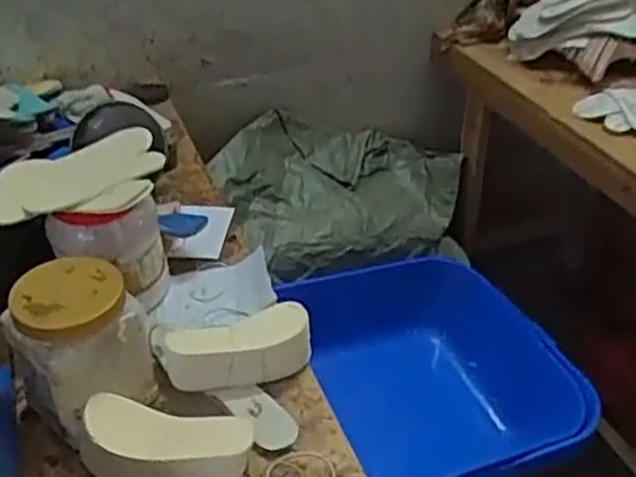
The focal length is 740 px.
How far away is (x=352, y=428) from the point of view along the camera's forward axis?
167.0cm

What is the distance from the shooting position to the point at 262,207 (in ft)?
5.335

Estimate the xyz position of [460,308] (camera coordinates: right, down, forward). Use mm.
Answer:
(331, 164, 1752)

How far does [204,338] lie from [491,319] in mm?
1057

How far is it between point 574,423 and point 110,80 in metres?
1.272

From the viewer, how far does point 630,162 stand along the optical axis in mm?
1289

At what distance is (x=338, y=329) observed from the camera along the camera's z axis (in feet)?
5.443

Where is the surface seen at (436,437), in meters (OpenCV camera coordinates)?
(0.265, 0.447, 1.688)

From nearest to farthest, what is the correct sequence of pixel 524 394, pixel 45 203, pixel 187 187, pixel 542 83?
pixel 45 203
pixel 187 187
pixel 542 83
pixel 524 394

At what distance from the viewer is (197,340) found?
841 mm

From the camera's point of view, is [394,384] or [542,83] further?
[394,384]

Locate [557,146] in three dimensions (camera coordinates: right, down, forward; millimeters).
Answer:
(407, -158, 1292)

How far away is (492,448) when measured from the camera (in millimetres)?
1687

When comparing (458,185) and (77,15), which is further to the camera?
(458,185)

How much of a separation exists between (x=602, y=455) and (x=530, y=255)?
482 mm

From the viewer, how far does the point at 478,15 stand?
62.74 inches

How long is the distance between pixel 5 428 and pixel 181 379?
0.199 metres

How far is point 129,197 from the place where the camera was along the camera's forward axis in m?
0.891

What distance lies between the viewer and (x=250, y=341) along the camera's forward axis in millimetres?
856

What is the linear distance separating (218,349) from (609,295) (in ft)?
4.013

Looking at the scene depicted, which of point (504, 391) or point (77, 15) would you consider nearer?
point (77, 15)

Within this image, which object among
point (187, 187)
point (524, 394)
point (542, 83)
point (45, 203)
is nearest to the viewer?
point (45, 203)

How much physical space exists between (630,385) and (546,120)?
656mm
